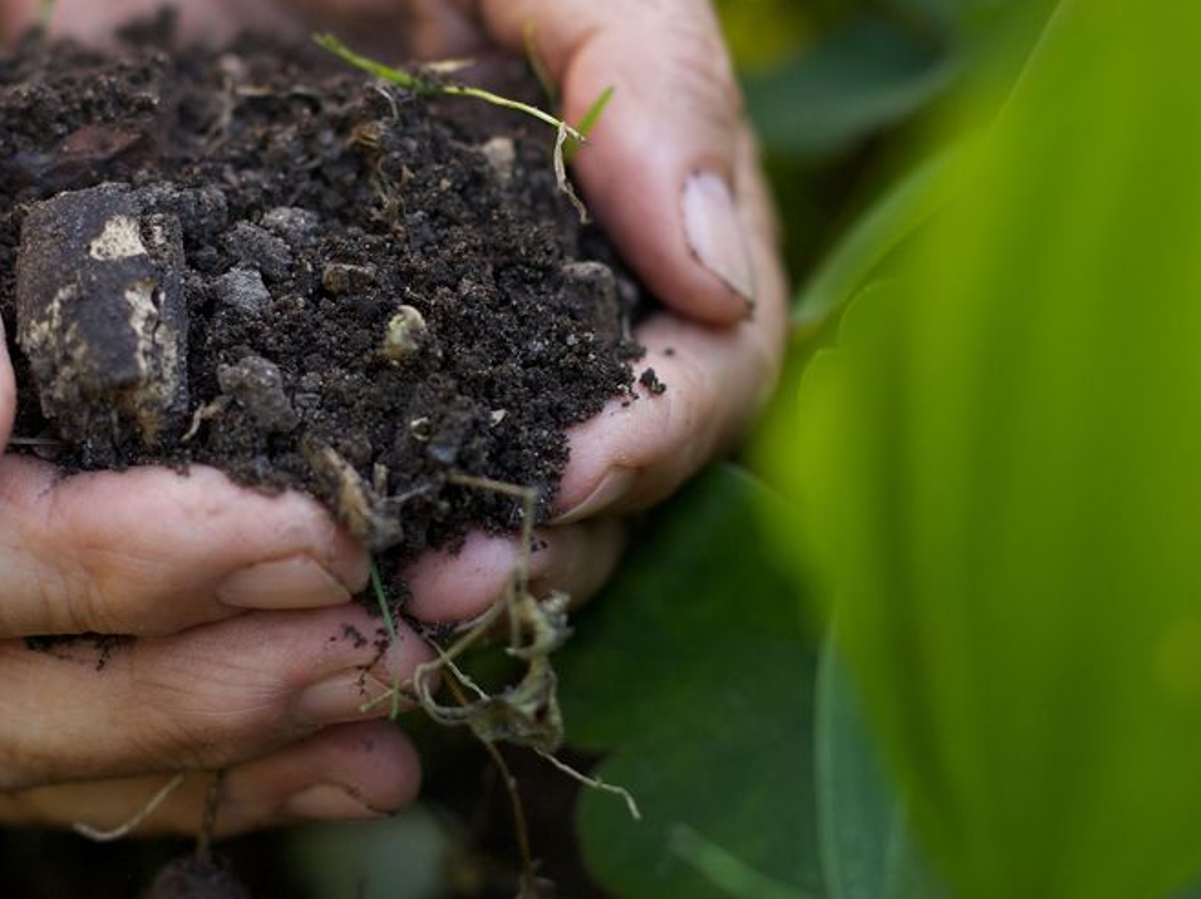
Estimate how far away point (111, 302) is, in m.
0.358
